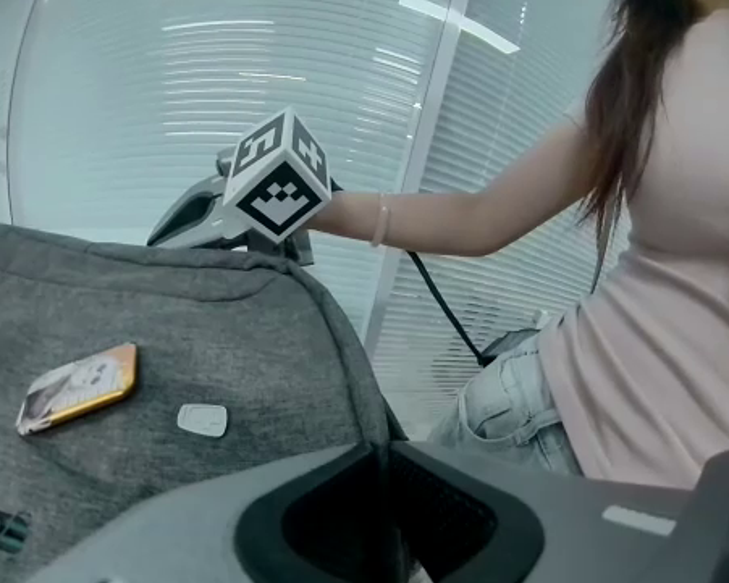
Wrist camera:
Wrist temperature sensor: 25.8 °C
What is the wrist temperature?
The wrist temperature is 25.8 °C.

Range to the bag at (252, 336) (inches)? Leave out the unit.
5.6

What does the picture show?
A person in a pink top and jeans holds a device with a black-and-white marker cube, beside a grey fabric item with small objects on it, in front of window blinds.

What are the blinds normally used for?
Blocking light and giving privacy.

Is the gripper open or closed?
The gripper is closed.

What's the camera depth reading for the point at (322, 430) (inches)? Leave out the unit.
4.3

